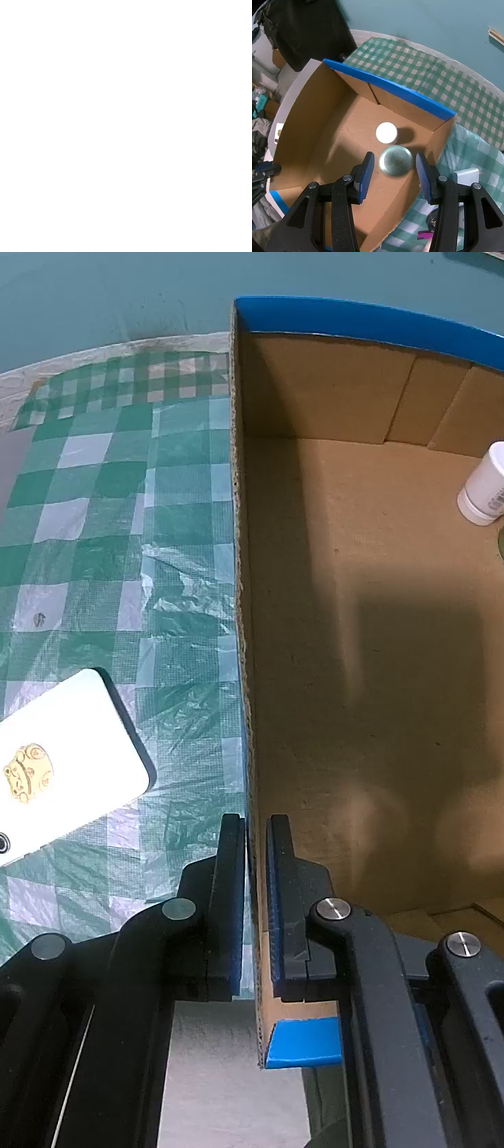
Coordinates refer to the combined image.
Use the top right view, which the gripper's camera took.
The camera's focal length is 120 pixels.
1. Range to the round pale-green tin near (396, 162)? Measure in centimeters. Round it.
Roughly 16 cm from the viewpoint.
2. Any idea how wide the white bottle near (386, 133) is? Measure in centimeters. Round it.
3 cm or so.
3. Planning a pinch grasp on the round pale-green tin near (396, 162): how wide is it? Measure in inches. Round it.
2 in wide.
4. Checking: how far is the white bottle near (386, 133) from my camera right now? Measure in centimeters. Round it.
Somewhere near 17 cm.
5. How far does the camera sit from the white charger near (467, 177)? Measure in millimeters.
I'd estimate 173 mm.
